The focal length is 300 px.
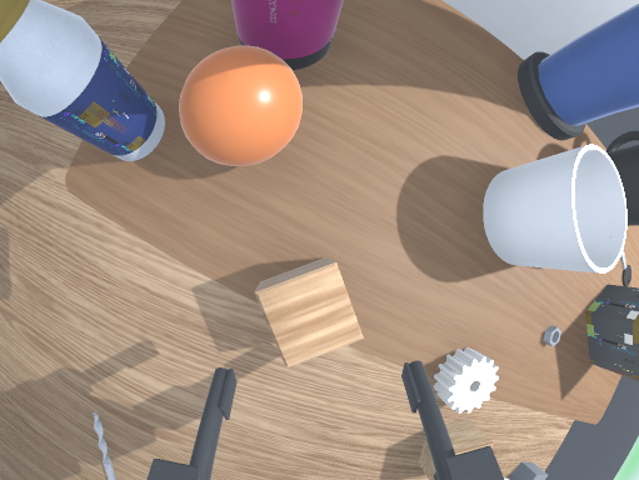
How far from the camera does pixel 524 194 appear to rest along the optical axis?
15.4 cm

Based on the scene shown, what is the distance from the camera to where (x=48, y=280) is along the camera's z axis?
16.0 cm

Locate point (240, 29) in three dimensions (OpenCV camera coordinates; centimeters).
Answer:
(-4.9, -13.0, 14.8)

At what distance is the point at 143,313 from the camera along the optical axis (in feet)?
0.560

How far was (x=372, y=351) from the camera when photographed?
18.8cm

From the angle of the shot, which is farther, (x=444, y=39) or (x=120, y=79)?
(x=444, y=39)

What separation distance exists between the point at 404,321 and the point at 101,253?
0.697 feet

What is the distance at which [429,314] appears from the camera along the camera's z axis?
0.193 meters

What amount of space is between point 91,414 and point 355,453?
21.4cm

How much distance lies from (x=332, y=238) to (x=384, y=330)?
7.1 cm

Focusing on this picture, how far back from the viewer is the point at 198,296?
17.6 centimetres

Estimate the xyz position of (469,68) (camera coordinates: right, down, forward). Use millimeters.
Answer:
(126, -144, 200)

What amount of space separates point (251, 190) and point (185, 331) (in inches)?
3.96

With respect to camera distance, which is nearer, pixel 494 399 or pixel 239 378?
pixel 239 378

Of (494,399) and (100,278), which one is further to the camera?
(494,399)

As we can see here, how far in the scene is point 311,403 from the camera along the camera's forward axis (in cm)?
18.4

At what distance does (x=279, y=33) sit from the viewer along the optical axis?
0.457 feet
